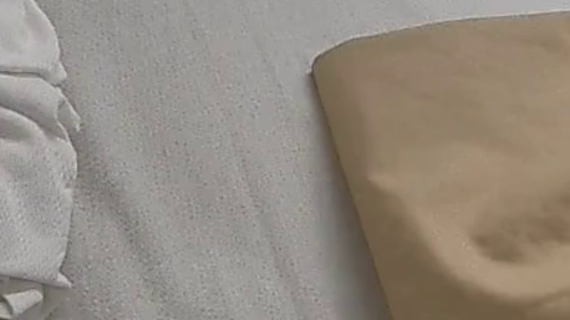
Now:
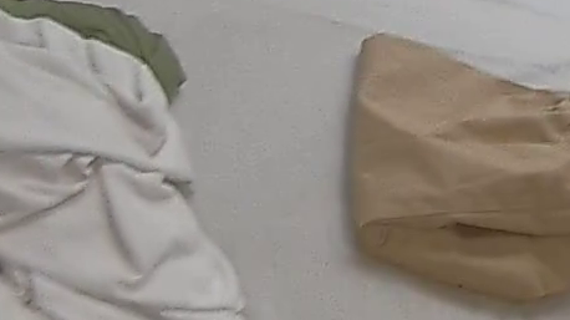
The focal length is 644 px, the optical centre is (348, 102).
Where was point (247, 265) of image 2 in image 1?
[72, 26]
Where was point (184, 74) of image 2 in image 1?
out of view
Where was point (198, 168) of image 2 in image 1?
out of view
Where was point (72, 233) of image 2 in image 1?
out of view
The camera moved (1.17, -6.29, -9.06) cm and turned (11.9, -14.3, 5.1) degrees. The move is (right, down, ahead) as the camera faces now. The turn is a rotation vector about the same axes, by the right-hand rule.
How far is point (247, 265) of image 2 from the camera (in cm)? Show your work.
Match in image 1: (72, 26)
Lens distortion: too large to triangulate
Depth ≈ 37.6 cm
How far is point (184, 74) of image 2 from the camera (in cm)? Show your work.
Match in image 1: out of view, so can't triangulate
Depth ≈ 48.8 cm
